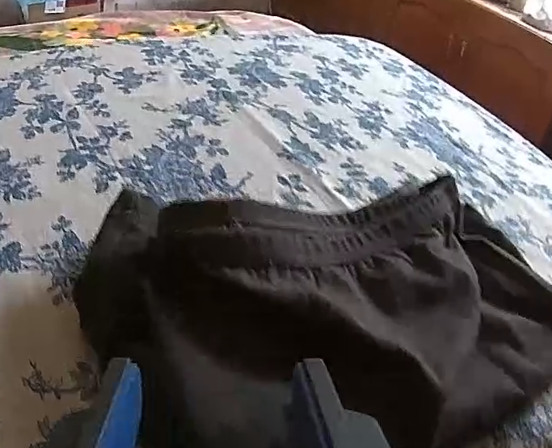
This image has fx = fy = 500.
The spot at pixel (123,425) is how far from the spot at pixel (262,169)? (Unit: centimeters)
Just about 22.7 centimeters.

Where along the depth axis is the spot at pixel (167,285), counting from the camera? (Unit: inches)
Close to 6.8 inches.

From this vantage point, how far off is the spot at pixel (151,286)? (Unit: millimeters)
Looks like 173 millimeters.

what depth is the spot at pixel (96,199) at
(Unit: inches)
I'd say 10.1 inches.

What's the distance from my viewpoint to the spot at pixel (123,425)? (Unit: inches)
Close to 3.6 inches.

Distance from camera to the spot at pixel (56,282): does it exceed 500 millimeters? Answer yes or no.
no

